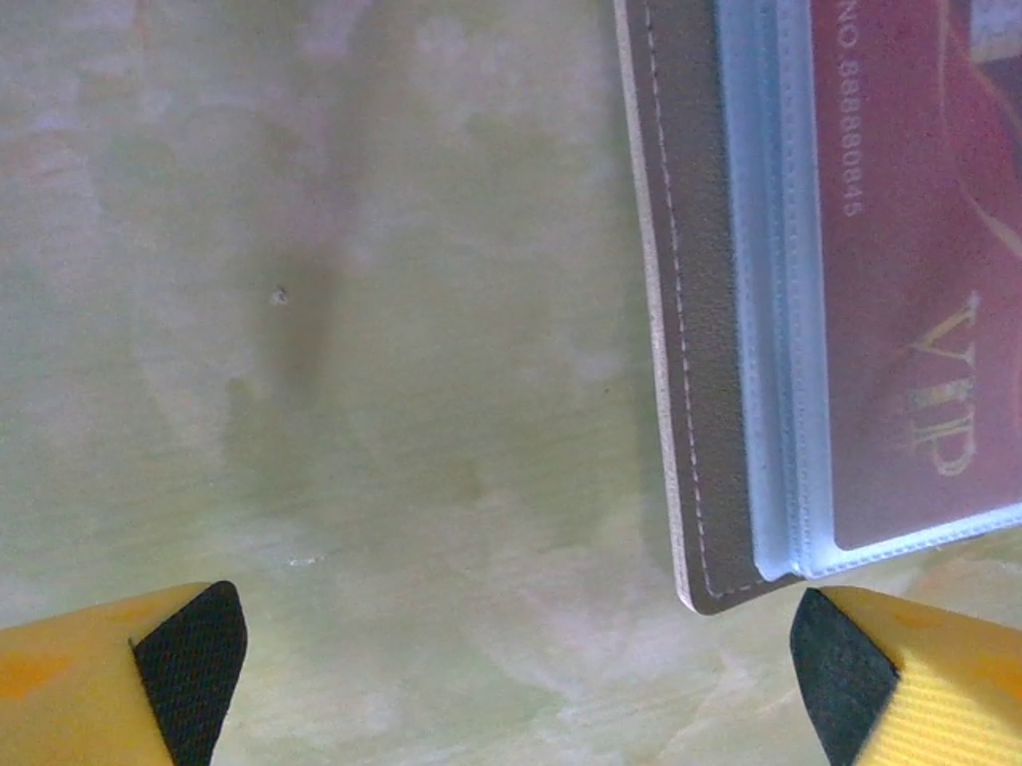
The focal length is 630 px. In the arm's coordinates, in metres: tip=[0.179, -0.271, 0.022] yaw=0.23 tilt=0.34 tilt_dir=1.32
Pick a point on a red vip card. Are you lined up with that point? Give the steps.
Red vip card: at (917, 75)
Going straight down, the gripper lands at: (508, 548)
Error right in the picture ≈ 0.053 m
Error up in the picture ≈ 0.072 m
Picture right, in the arm's axes = (cos(yaw), sin(yaw)) = (cos(0.23), sin(0.23)) = (0.974, 0.228)
Picture up, in the arm's axes = (-sin(yaw), cos(yaw)) = (-0.228, 0.974)
Move = error right × picture right + error up × picture up = 0.053 × (0.974, 0.228) + 0.072 × (-0.228, 0.974) = (0.035, 0.082) m
New position = tip + move = (0.179, -0.271) + (0.035, 0.082) = (0.214, -0.189) m
Distance to move = √(0.035² + 0.082²) = 0.089 m
Lined up (within 0.02 m)? 0.089 ≥ 0.02, so no
